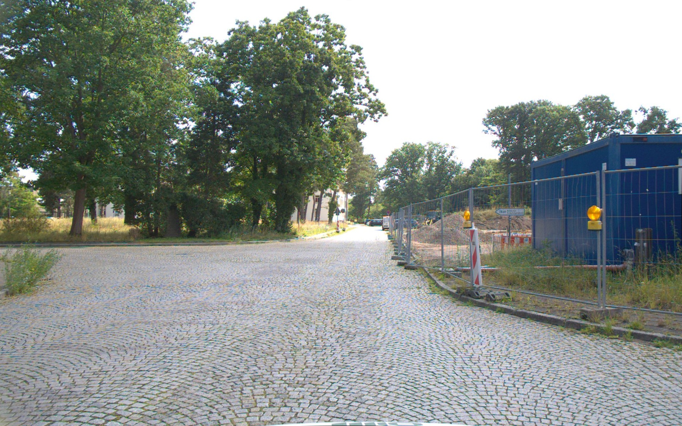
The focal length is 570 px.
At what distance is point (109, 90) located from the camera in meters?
36.3

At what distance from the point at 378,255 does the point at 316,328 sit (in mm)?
18541

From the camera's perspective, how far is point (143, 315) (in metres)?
9.40

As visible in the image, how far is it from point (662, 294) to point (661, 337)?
183 centimetres

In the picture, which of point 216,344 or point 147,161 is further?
point 147,161

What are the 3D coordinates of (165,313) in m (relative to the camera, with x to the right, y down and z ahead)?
(-3.06, 1.68, 9.69)

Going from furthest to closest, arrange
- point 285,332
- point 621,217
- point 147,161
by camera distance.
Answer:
point 147,161
point 621,217
point 285,332

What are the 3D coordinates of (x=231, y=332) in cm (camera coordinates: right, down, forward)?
(-155, 158, 773)

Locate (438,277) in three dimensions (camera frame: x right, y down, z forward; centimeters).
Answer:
(239, 168, 1494)

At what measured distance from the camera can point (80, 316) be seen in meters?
9.52

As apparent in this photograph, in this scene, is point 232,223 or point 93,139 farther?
point 232,223

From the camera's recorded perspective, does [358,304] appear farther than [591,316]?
Yes

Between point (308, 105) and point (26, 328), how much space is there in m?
33.3

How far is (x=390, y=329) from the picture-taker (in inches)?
324

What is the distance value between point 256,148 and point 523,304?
3216cm

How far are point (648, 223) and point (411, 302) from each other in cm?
519

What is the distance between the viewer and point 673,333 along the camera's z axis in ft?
23.8

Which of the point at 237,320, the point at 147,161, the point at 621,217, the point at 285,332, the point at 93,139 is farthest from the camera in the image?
the point at 147,161

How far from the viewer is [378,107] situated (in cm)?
4758

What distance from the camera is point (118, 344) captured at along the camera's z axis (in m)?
7.24

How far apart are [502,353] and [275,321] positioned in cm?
353

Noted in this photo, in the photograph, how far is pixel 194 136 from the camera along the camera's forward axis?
139 feet

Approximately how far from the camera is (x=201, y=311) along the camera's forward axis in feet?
32.1
